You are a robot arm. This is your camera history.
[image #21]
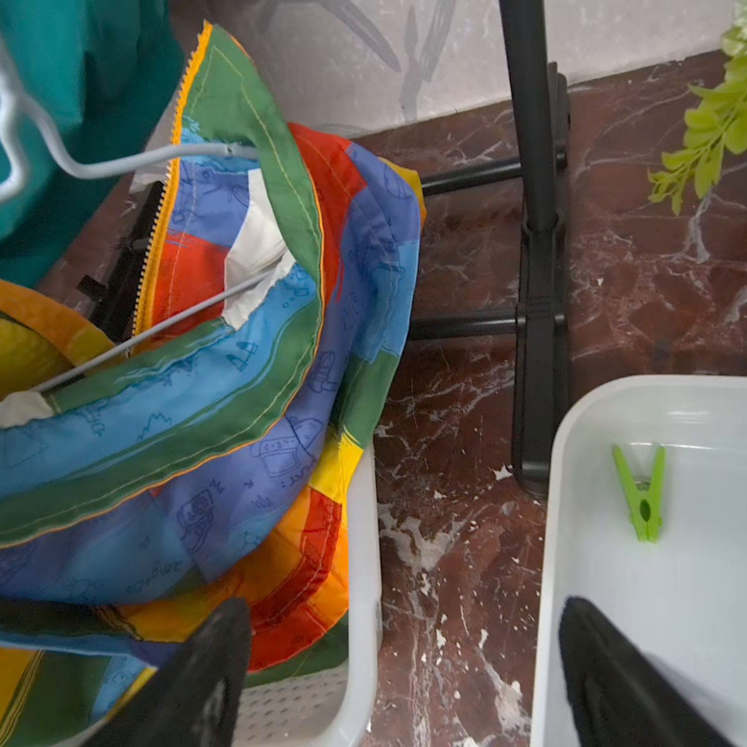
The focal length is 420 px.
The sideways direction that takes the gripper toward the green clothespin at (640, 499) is right.
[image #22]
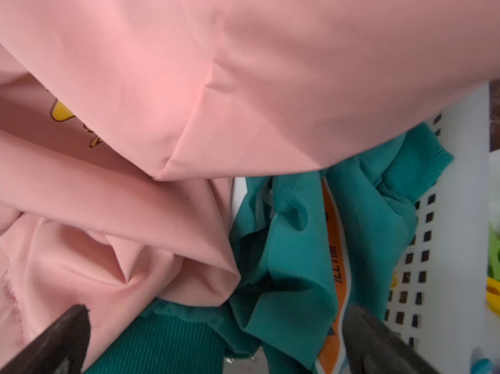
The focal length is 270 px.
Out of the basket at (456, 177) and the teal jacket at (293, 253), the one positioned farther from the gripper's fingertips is the basket.
